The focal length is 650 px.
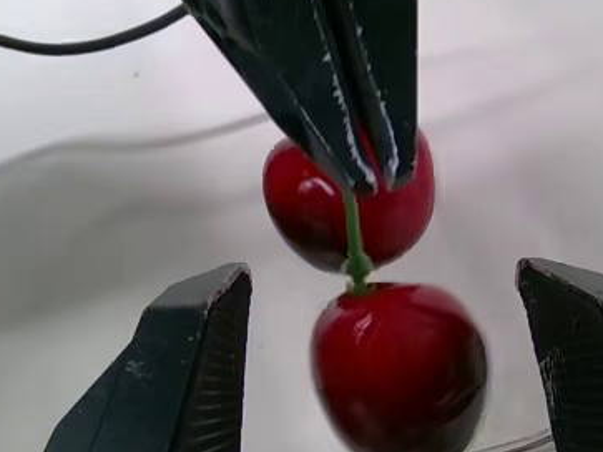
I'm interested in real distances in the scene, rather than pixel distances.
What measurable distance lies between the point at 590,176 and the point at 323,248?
0.697ft

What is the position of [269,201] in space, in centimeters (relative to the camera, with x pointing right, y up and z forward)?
(-0.5, 0.4, 10.6)

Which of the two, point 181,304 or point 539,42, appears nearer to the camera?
point 181,304

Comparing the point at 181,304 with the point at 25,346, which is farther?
the point at 25,346

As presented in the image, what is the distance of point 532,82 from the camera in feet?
1.00

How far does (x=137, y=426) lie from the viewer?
2.59 inches

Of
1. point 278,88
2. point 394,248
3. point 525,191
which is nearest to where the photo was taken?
point 278,88

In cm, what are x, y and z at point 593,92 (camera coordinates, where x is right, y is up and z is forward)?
(13.7, 6.3, 29.8)

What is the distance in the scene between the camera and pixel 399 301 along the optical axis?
88 millimetres

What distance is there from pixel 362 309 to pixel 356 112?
0.095ft

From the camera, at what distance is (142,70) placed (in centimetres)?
34.8

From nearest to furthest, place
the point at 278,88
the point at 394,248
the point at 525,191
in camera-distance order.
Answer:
the point at 278,88 → the point at 394,248 → the point at 525,191

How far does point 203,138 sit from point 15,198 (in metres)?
0.10

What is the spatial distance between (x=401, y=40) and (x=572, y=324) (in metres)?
0.05

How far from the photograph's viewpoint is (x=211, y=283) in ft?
0.35

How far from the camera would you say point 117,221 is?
0.999 feet

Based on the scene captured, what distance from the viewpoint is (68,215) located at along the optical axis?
1.024 feet

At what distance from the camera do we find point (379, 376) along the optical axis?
0.09 m

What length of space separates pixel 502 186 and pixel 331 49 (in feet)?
0.74

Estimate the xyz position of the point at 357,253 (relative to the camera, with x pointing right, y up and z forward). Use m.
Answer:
(0.009, -0.004, 0.099)

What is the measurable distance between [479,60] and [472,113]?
34mm

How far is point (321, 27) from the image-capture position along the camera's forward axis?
6.9cm

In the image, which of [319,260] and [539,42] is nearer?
[319,260]
